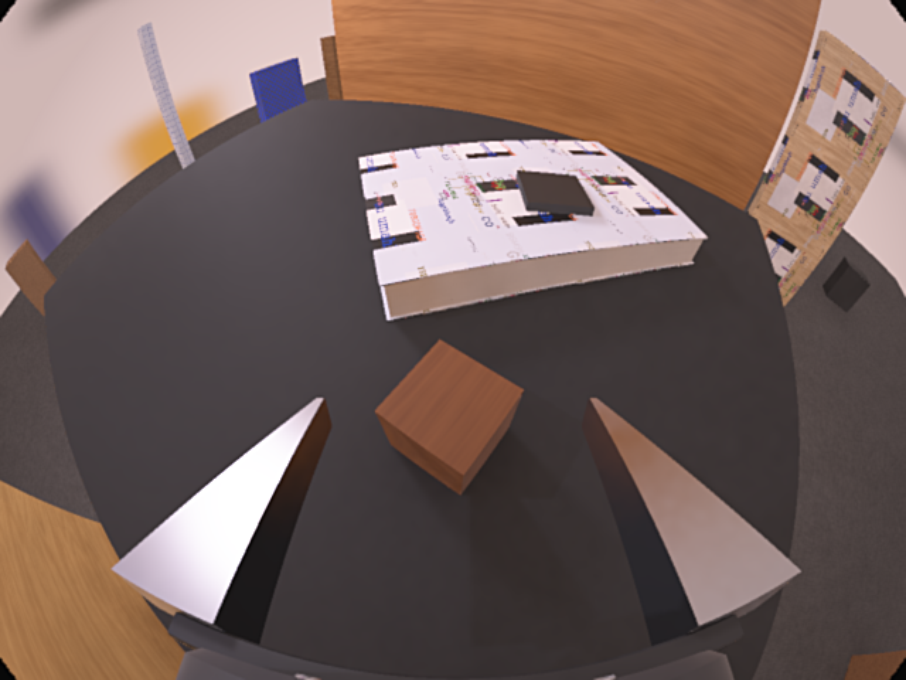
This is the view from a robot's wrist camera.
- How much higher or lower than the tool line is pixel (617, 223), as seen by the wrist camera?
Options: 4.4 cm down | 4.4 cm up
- 4.4 cm up
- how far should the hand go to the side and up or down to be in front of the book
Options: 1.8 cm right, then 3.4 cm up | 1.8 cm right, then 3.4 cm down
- 1.8 cm right, then 3.4 cm up
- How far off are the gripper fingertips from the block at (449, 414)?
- 1.7 cm
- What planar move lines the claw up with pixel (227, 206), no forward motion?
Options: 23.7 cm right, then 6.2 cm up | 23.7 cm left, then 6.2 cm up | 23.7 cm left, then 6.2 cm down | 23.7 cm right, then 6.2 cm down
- 23.7 cm left, then 6.2 cm up
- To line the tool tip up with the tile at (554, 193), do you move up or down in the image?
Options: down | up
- up
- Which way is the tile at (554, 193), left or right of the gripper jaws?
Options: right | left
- right
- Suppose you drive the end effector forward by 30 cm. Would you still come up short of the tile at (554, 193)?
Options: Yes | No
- No
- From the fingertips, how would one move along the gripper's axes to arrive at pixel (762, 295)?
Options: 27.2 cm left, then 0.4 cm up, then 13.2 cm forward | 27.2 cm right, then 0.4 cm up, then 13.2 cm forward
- 27.2 cm right, then 0.4 cm up, then 13.2 cm forward
